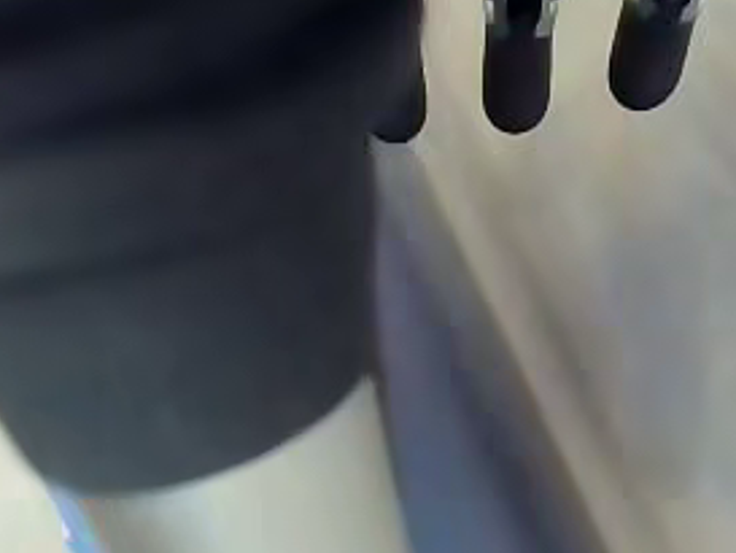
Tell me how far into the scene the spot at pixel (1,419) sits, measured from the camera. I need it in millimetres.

67

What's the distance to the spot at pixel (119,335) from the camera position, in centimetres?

6

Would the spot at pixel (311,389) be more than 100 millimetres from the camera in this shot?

Nope.

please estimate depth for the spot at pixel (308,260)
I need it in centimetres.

6

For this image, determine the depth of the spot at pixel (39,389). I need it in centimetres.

6

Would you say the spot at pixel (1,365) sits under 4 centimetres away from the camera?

Nope.

